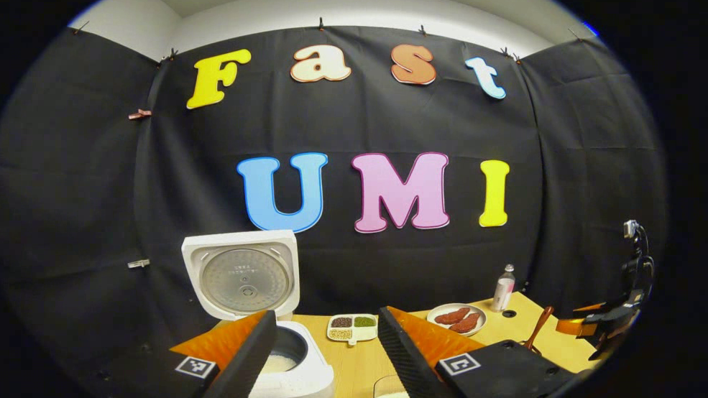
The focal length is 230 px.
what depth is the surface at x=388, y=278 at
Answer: 80.0 cm
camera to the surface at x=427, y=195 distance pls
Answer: 79.6 cm
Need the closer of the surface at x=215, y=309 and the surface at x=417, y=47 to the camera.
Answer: the surface at x=215, y=309
